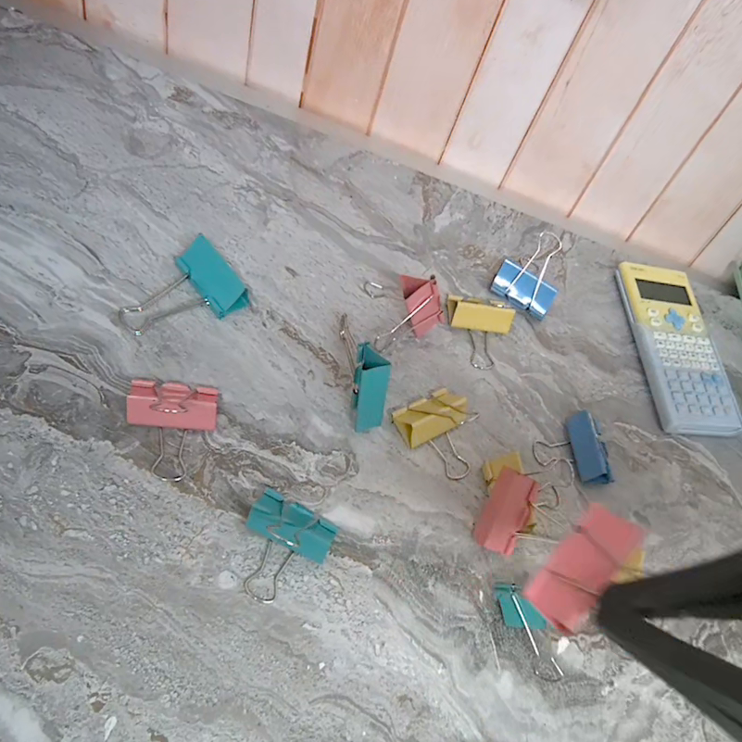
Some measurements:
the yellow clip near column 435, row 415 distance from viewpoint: 428 mm.
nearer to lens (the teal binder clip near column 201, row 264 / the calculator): The teal binder clip.
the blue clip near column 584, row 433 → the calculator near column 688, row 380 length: 128 mm.
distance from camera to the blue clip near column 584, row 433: 466 mm.
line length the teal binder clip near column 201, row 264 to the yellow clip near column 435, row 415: 187 mm.
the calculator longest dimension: 161 mm.
